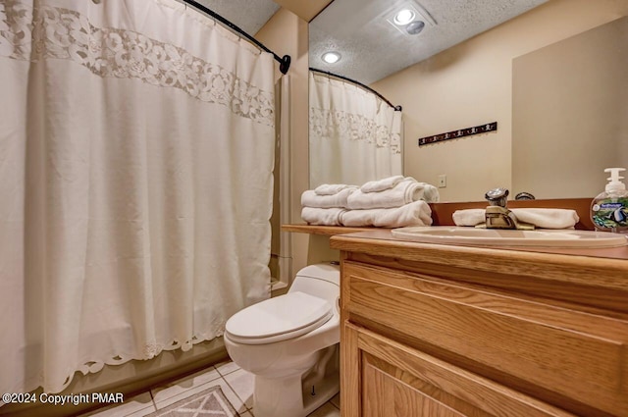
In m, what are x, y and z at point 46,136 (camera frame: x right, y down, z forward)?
(-0.99, -0.26, 0.99)

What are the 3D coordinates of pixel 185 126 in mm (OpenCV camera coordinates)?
(-618, -398, 1299)

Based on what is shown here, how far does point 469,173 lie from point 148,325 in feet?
4.84

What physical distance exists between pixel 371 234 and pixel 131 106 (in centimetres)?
115

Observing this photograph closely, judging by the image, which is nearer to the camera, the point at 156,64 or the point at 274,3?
the point at 156,64

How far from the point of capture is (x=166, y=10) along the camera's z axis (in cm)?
126

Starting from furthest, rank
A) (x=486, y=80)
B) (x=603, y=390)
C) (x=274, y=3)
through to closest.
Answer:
(x=274, y=3), (x=486, y=80), (x=603, y=390)

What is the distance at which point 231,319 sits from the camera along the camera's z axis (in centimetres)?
105

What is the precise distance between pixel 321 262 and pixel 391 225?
1.95 feet

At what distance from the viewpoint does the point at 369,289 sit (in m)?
0.62

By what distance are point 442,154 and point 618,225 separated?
568 millimetres

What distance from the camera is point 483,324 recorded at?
0.44 m

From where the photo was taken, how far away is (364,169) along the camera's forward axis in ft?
4.62

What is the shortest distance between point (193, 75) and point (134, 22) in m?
0.29

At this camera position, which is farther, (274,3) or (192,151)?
(274,3)

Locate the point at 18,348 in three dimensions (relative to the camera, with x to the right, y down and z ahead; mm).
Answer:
(-1059, 502, 963)

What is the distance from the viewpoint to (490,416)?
451 mm

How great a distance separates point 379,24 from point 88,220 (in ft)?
5.06

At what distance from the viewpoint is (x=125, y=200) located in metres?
1.16

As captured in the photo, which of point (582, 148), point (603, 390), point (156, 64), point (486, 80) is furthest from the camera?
point (156, 64)

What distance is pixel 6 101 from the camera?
0.93 meters

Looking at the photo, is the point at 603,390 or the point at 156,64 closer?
the point at 603,390

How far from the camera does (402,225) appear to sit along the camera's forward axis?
101 centimetres
